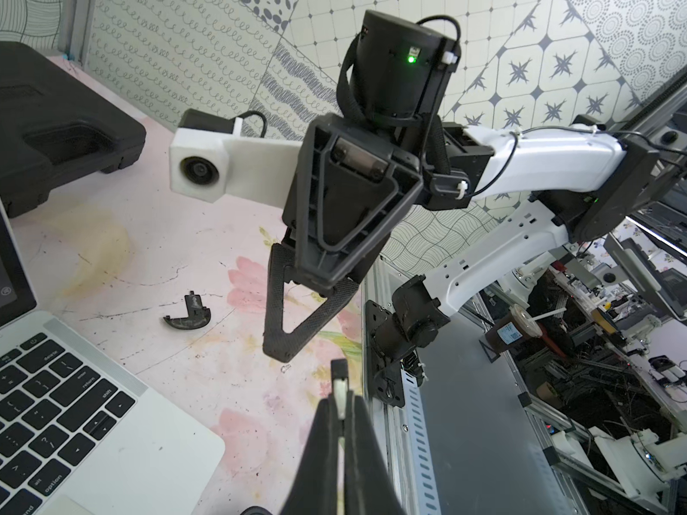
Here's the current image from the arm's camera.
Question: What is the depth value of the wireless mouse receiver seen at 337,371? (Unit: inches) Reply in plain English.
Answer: Along the camera's viewing axis, the wireless mouse receiver seen at 337,371 is 3.9 in out.

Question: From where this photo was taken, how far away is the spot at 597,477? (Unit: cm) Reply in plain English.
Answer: The distance from the camera to the spot at 597,477 is 69.4 cm.

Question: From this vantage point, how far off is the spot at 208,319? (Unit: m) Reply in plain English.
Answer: The distance between the lens and the spot at 208,319 is 0.365 m.

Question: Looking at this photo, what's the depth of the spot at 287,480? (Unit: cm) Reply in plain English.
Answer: Looking through the camera, the spot at 287,480 is about 31.2 cm away.

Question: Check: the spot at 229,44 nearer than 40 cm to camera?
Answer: No.

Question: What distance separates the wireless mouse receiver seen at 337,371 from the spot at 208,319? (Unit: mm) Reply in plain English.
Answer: The direct distance between the wireless mouse receiver seen at 337,371 and the spot at 208,319 works out to 317 mm.

